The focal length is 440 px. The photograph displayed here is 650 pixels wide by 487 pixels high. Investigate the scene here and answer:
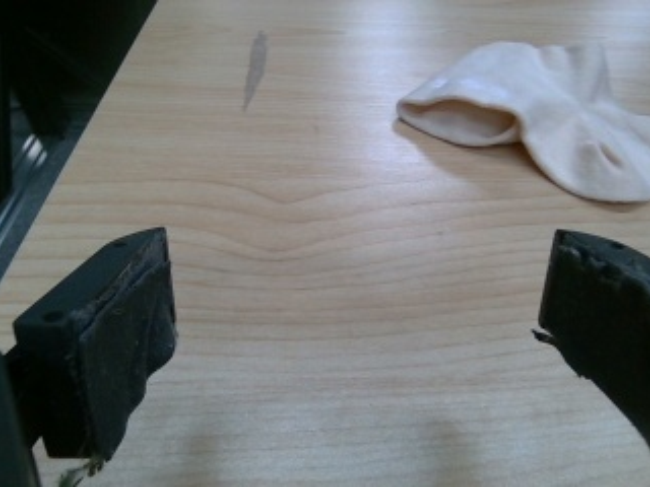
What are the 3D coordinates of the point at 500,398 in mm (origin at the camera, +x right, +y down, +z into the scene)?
(49, 43, 123)

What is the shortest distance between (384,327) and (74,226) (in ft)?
0.374

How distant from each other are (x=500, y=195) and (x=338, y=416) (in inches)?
4.49

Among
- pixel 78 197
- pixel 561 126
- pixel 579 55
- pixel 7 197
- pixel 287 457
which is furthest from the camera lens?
pixel 7 197

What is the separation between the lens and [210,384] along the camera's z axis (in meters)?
0.120

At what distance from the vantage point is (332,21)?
28.6 cm

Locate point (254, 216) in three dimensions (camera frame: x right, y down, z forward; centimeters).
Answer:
(-2.6, -1.0, 16.3)

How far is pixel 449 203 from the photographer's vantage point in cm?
17.5

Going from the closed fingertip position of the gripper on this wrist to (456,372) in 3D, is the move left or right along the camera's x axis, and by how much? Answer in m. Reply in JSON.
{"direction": "right", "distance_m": 0.031}

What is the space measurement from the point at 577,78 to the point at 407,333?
0.166 metres

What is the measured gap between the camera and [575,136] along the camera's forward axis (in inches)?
7.72

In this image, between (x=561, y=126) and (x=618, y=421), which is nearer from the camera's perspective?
(x=618, y=421)

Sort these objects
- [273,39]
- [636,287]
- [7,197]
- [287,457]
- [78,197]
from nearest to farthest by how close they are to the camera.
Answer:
[636,287] → [287,457] → [78,197] → [273,39] → [7,197]

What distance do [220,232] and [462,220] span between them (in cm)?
9.1

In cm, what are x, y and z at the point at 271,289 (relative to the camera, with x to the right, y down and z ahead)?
(-1.7, 1.5, 14.2)

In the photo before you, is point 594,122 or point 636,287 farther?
point 594,122

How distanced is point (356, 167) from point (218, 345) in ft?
0.317

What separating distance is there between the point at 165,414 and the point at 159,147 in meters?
0.118

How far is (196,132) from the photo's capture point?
0.196 m

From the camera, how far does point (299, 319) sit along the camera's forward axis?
0.444 feet

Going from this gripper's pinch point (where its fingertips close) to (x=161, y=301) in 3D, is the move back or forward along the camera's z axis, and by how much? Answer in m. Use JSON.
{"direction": "back", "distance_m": 0.027}

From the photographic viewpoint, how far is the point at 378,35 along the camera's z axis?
276 mm

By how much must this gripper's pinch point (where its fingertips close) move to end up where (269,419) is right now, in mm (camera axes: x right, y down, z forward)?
(-21, 38, 1)

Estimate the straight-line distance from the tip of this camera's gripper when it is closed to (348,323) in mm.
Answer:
28

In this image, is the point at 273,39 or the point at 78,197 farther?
the point at 273,39

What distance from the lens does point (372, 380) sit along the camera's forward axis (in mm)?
124

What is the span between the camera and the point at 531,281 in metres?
0.151
